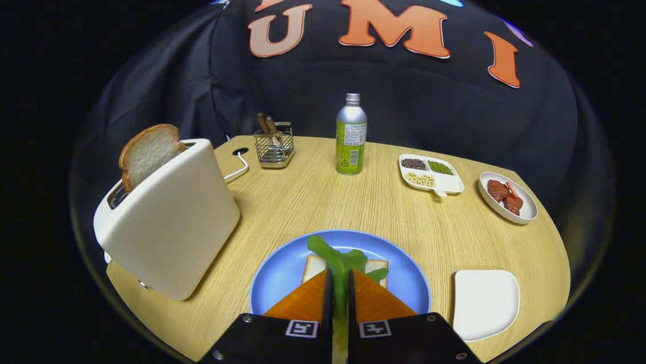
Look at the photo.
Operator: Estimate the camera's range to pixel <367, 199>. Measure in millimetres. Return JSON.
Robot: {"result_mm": 350}
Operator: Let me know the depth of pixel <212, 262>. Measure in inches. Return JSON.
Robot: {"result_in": 8.8}
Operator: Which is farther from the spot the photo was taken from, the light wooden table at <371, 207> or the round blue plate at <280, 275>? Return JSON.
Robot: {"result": "light wooden table"}
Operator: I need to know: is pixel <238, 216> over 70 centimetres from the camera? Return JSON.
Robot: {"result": false}
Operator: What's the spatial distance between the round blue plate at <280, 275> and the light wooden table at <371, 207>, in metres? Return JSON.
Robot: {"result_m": 0.210}
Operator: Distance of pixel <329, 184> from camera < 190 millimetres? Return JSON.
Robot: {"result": false}
